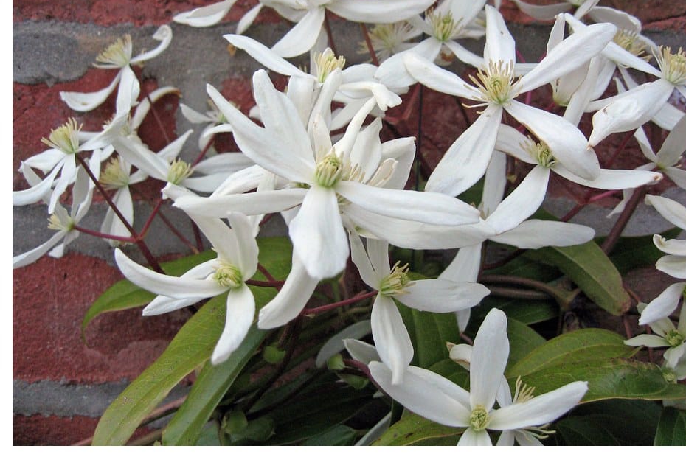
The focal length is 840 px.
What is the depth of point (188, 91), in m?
0.368
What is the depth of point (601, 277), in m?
0.297
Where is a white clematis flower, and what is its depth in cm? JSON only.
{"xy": [479, 393], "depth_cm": 25.2}
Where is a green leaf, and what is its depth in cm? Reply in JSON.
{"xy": [608, 380], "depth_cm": 26.1}
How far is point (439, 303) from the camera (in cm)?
25.8
